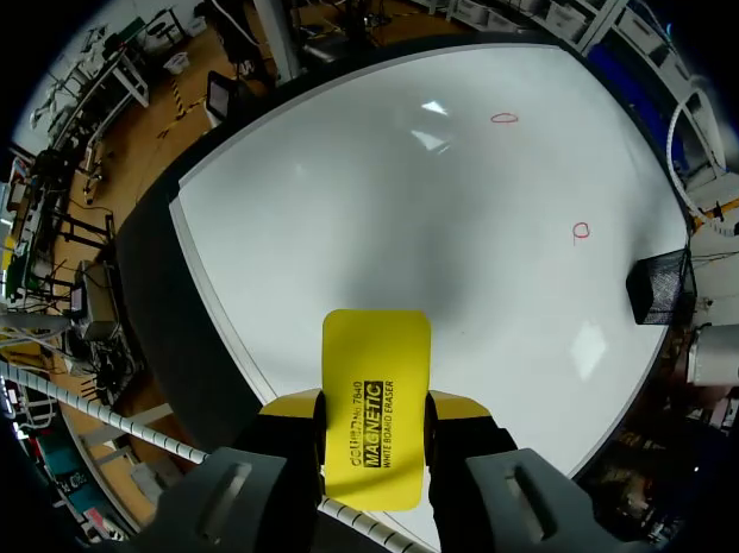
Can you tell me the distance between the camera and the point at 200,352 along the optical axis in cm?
19.4

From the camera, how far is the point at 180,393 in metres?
0.188

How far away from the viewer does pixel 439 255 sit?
0.203 meters

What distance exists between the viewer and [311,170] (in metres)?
0.216

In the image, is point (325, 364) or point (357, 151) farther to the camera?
point (357, 151)

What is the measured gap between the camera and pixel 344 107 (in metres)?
0.228

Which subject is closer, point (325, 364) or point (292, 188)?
point (325, 364)

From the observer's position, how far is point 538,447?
172 millimetres

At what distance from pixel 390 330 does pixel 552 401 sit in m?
0.219

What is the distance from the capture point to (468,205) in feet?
0.685

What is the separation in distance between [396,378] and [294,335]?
125 millimetres

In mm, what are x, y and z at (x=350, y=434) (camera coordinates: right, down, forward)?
(-8, 62, 85)

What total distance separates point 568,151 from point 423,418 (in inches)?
13.86

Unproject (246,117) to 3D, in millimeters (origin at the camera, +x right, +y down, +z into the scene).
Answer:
(-149, -195, 233)

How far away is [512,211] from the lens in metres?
0.208

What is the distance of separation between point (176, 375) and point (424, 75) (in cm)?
45.0

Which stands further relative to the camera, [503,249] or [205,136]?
[205,136]
